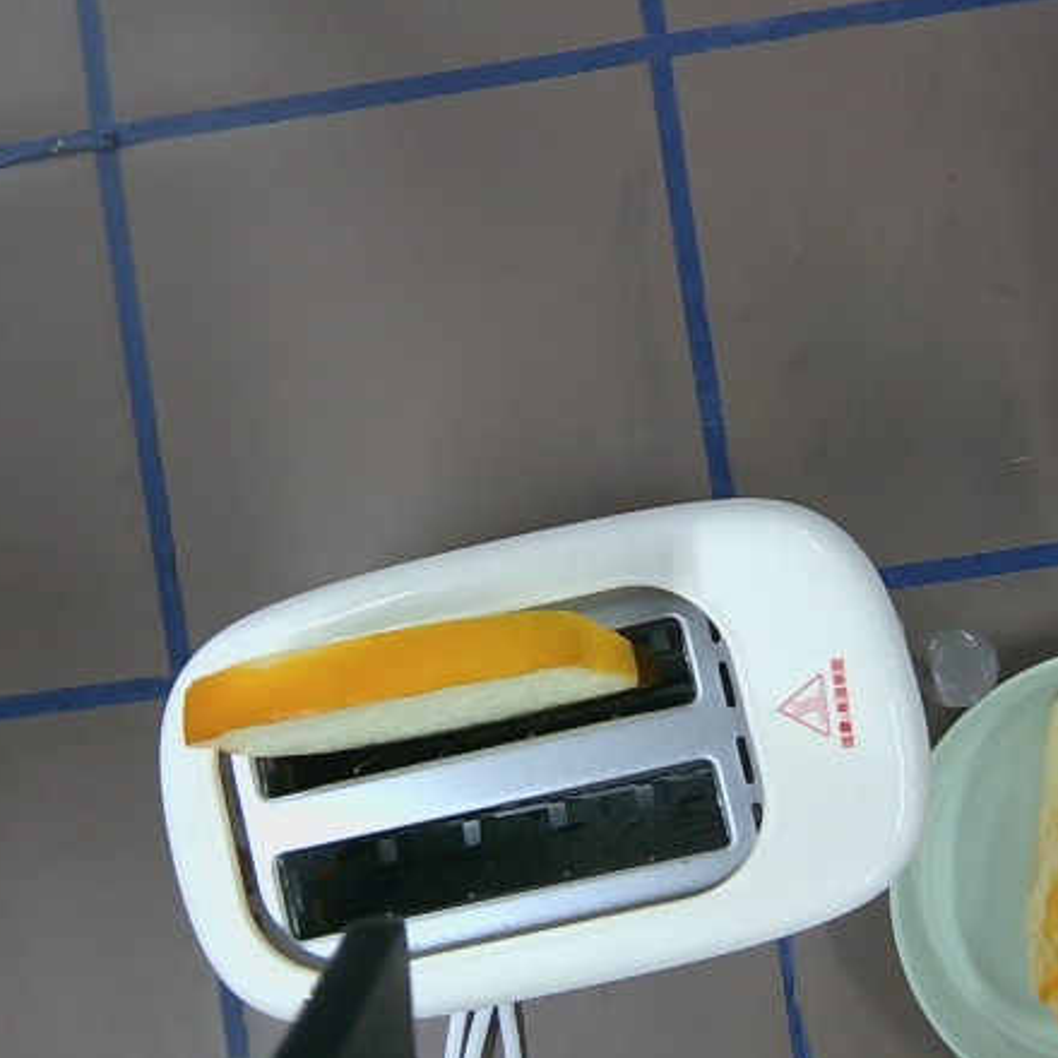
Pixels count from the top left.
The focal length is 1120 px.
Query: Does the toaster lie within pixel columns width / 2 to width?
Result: Yes.
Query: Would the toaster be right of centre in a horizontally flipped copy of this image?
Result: No.
